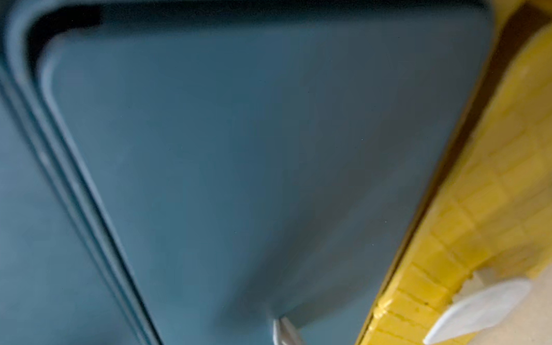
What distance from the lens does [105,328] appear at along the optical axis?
0.283 ft

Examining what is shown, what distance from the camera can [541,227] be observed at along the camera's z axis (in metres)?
0.108

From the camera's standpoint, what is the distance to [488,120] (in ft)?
0.235

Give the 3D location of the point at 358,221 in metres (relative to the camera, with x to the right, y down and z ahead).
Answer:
(0.020, 0.011, 0.084)

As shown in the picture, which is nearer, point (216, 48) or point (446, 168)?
point (216, 48)

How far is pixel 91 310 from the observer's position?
8.0 centimetres

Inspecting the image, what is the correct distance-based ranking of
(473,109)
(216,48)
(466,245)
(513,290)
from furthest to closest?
1. (513,290)
2. (466,245)
3. (473,109)
4. (216,48)

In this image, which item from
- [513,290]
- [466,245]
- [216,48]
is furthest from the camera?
[513,290]

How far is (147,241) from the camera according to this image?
0.070 meters

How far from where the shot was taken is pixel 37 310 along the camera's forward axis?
7.6cm

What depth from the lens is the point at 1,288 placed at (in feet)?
0.228

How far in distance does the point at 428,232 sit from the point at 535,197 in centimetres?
3.1

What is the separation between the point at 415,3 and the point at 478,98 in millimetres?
28

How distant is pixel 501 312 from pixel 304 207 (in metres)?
0.113

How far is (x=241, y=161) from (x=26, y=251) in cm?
4.4

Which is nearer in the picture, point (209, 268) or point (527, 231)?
point (209, 268)

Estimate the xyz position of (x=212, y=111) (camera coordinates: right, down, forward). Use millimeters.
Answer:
(-10, -8, 55)

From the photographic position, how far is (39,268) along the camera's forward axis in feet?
0.225

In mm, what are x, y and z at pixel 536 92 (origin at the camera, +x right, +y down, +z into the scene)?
(51, -14, 70)

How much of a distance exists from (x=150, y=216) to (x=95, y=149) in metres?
0.016

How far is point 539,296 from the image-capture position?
0.140 m

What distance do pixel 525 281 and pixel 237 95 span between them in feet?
0.412

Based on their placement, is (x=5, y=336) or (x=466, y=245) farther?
(x=466, y=245)
